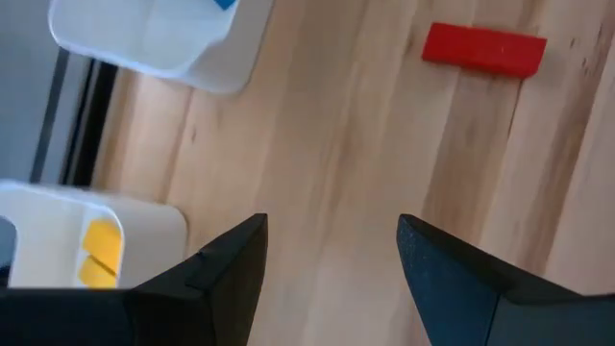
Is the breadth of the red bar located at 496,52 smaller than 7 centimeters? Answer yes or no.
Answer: yes
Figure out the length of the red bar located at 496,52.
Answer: Based on the photo, the length of the red bar located at 496,52 is estimated at 7.6 centimeters.
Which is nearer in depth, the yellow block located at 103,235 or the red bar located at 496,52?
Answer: Looking at the yellow block located at 103,235 and the red bar located at 496,52, the camera sits closer to the red bar.
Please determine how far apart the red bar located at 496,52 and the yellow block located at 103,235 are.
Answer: The Euclidean distance from the red bar located at 496,52 to the yellow block located at 103,235 measures 36.7 centimeters.
